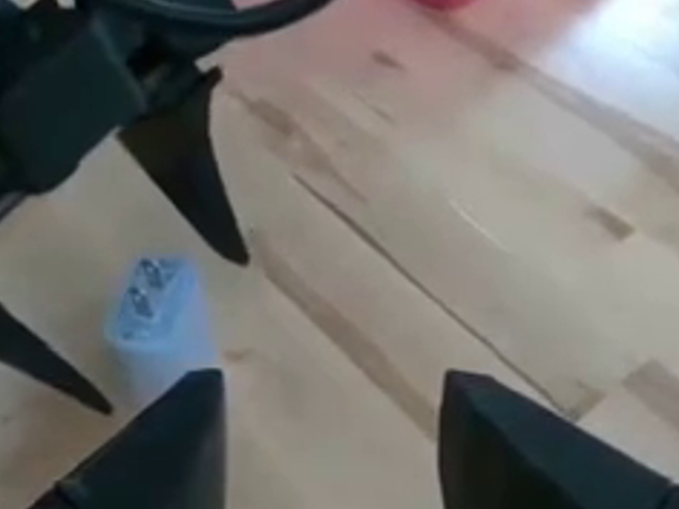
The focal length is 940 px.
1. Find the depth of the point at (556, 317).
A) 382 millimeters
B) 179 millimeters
A)
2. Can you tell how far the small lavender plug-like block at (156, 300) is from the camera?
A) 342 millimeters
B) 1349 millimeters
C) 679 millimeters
A)
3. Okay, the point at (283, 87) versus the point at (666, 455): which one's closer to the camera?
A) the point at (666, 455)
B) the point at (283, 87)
A)
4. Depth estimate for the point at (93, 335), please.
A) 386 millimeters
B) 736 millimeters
A)
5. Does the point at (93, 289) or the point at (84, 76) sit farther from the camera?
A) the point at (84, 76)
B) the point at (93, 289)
B)
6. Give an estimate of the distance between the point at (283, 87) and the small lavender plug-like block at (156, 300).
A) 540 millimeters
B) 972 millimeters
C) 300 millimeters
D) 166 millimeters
D)
